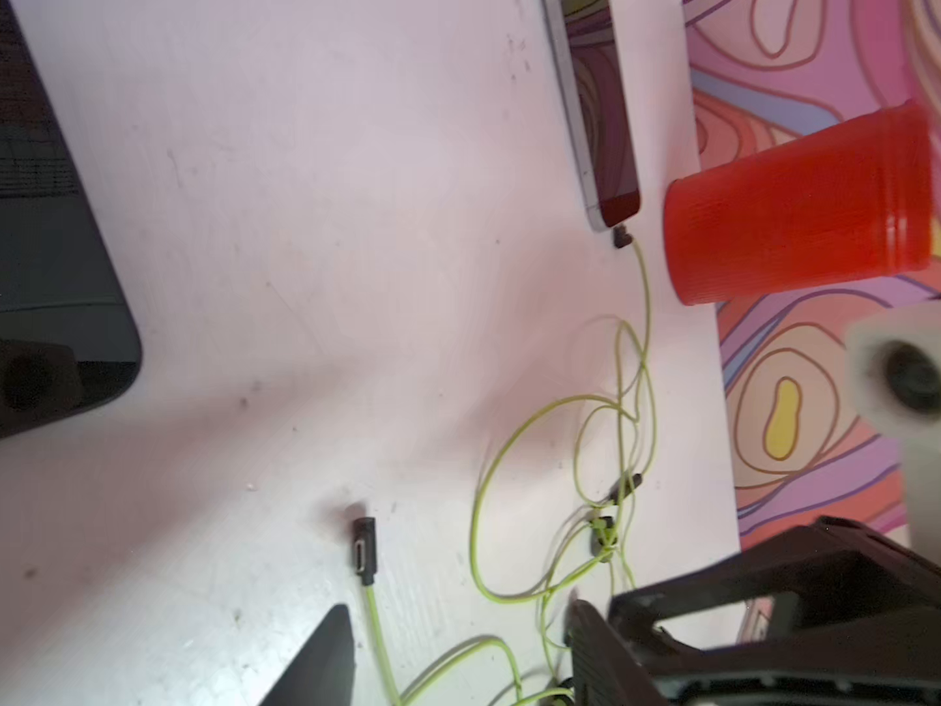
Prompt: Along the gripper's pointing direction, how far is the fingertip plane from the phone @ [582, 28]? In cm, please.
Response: about 25.2 cm

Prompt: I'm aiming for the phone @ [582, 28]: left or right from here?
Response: right

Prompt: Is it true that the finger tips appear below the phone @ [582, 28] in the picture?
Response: yes

